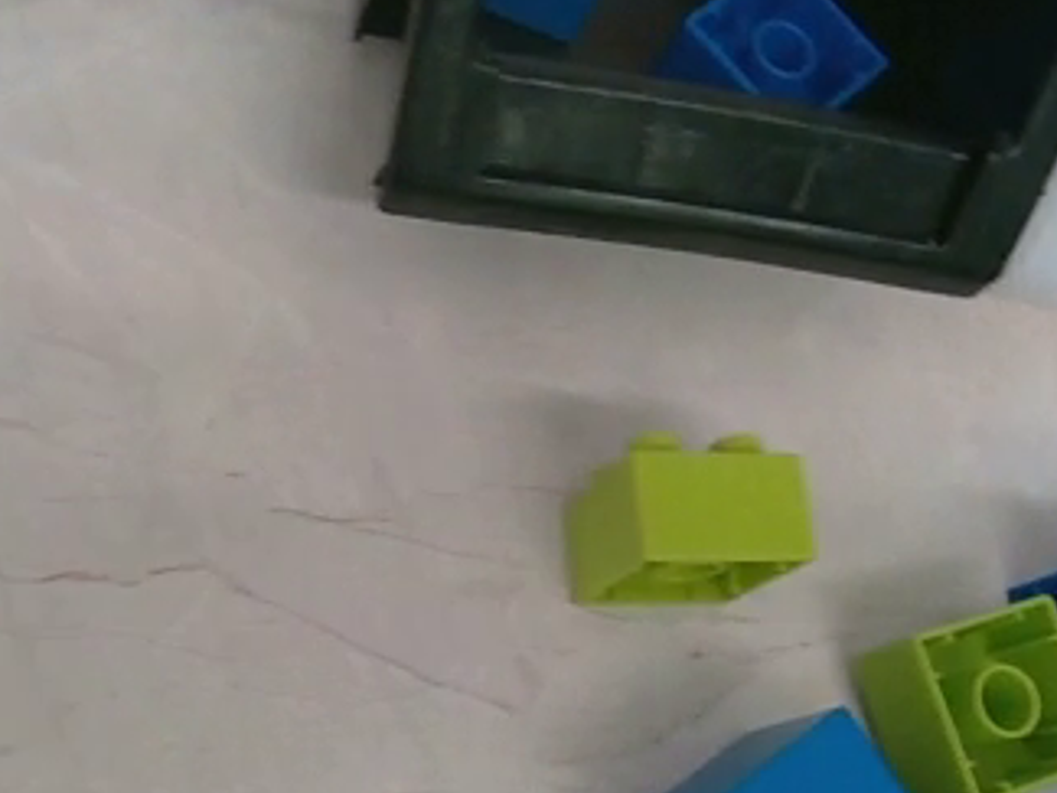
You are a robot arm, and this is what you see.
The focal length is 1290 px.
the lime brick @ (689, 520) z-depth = 21.0 cm
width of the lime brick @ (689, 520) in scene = 4.3 cm
